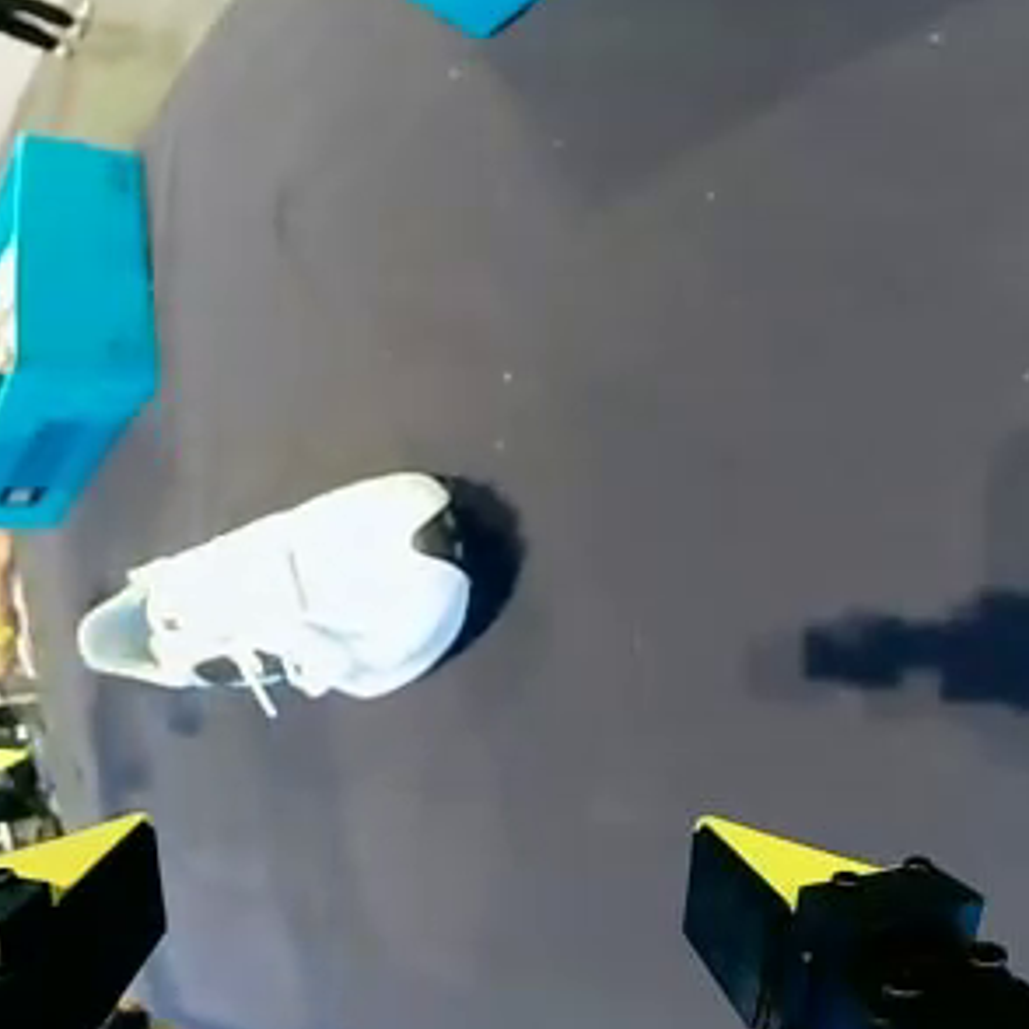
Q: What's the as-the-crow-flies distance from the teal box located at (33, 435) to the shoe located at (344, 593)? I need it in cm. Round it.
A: 47
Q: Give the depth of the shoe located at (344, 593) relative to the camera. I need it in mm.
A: 340
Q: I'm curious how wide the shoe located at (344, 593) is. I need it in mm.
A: 90
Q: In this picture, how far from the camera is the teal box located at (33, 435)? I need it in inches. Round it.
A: 25
